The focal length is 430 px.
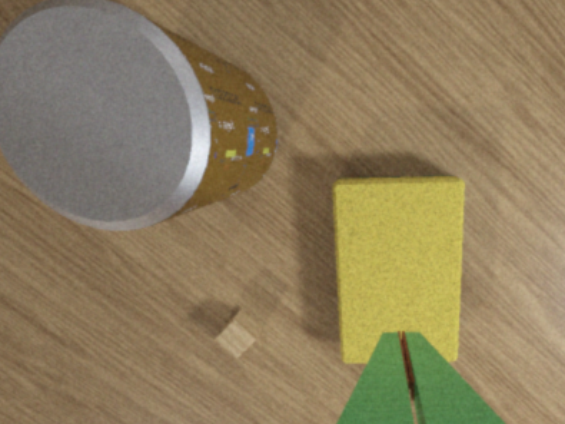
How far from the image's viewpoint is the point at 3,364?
32.7cm

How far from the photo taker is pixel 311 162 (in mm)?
259

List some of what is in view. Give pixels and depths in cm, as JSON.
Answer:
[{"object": "can", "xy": [123, 115], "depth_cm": 16.0}, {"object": "cube", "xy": [239, 334], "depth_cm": 26.6}, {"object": "sponge", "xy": [398, 259], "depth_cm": 23.1}]

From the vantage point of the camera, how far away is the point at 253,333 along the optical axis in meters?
0.27

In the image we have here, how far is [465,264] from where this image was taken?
0.25 meters

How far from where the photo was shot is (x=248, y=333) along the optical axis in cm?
26.5

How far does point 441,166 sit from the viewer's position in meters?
0.24

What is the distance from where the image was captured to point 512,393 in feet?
0.82

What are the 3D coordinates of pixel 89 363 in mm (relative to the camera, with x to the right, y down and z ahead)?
(-127, 105, 314)

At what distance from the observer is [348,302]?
9.52 inches
